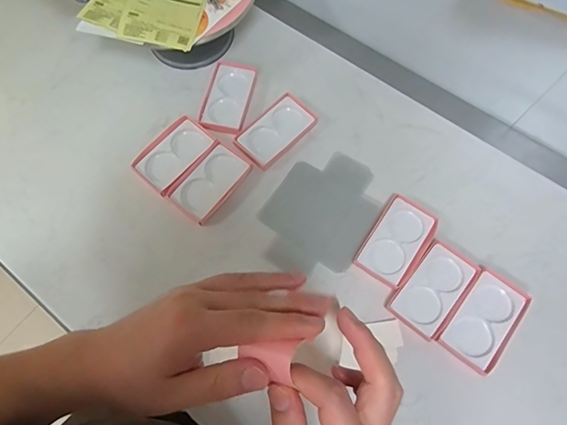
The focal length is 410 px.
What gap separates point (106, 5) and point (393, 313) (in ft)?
2.328

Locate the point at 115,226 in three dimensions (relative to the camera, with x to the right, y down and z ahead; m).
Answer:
(-0.298, 0.025, 0.706)

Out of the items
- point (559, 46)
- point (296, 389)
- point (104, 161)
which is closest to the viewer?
point (296, 389)

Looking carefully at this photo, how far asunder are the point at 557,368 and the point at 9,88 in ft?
3.592

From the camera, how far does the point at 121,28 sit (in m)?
0.657

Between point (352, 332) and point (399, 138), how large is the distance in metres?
0.562

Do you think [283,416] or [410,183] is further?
[410,183]

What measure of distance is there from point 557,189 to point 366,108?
35.7cm

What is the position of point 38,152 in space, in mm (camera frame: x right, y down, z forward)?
(-473, -117, 763)

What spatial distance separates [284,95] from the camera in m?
0.772

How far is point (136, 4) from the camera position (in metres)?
0.679

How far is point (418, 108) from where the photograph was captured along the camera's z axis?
0.787 metres

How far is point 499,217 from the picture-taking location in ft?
2.330

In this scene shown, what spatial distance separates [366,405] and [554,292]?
0.548 m

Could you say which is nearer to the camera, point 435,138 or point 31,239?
point 31,239

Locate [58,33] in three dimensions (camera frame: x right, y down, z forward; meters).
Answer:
(-0.480, -0.382, 0.845)

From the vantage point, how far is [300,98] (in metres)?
0.782

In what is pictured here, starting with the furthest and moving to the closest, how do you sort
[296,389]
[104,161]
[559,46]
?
[104,161], [559,46], [296,389]

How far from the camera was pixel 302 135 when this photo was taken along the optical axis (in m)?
0.759

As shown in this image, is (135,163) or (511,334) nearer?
(511,334)

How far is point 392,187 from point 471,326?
25.8 centimetres

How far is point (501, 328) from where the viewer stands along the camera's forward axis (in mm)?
630

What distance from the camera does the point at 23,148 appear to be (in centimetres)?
76.4
